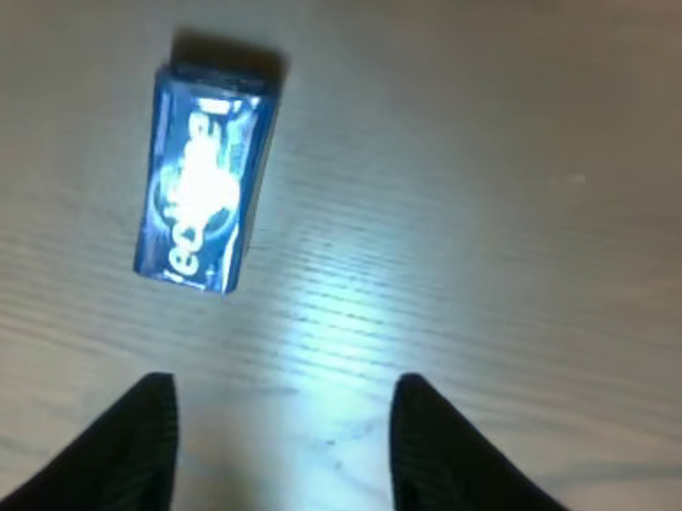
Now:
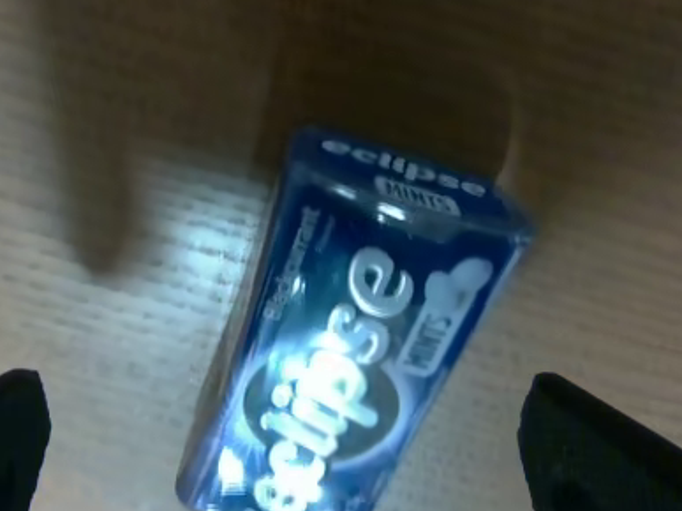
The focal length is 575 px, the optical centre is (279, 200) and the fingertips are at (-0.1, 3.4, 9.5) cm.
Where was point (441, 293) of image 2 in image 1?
[235, 131]
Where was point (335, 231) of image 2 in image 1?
[178, 104]
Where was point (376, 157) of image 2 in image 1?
[204, 71]
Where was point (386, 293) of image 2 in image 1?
[209, 134]
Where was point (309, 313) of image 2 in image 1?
[175, 149]
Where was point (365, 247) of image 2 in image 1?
[193, 111]
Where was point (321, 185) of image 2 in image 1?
[169, 83]
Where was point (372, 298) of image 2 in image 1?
[203, 138]
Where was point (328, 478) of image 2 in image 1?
[205, 245]
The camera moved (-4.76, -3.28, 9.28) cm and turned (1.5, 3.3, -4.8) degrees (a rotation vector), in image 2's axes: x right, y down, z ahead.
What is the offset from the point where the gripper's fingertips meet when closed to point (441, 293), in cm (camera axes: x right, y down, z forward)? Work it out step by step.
Same point in image 1: (235, 131)
Lens distortion: small
With the camera's turn undone = (235, 131) rotated by (-1.5, -3.3, 4.8) degrees = (207, 141)
Parallax in x = 207 − 441 = -234 px
Pixels from centre = 207 − 279 = -72 px
Depth = (focal length × move right − pixels from centre × move ahead) ÷ parallax = (575 × (-4.76) − (-72) × 9.28) ÷ (-234) = (-2737 − (-668.16)) ÷ (-234) = -2068.84 ÷ (-234) = 8.8 cm
Right of the camera = (x − centre x) × depth ÷ focal length = (441 − 279) × 8.8 ÷ 575 = 2.5 cm
Down from the camera = (y − centre y) × depth ÷ focal length = (293 − 200) × 8.8 ÷ 575 = 1.4 cm
From the fingertips = (right, down, depth) − fingertips = (2.5, 1.4, 8.8) − (-0.1, 3.4, 9.5) = (2.6, -2.0, -0.7) cm
Between the fingers? no
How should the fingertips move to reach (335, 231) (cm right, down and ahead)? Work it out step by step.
Same point in image 1: (178, 104)
Lens distortion: small
With the camera's turn undone = (178, 104) rotated by (-1.5, -3.3, 4.8) degrees = (152, 109)
Parallax in x = 152 − 335 = -183 px
Pixels from centre = 152 − 279 = -127 px
Depth = (focal length × move right − pixels from centre × move ahead) ÷ parallax = (575 × (-4.76) − (-127) × 9.28) ÷ (-183) = (-2737 − (-1178.56)) ÷ (-183) = -1558.44 ÷ (-183) = 8.5 cm
Right of the camera = (x − centre x) × depth ÷ focal length = (335 − 279) × 8.5 ÷ 575 = 0.8 cm
Down from the camera = (y − centre y) × depth ÷ focal length = (231 − 200) × 8.5 ÷ 575 = 0.5 cm
From the fingertips = (right, down, depth) − fingertips = (0.8, 0.5, 8.5) − (-0.1, 3.4, 9.5) = (0.9, -2.9, -1.0) cm
Between the fingers? no
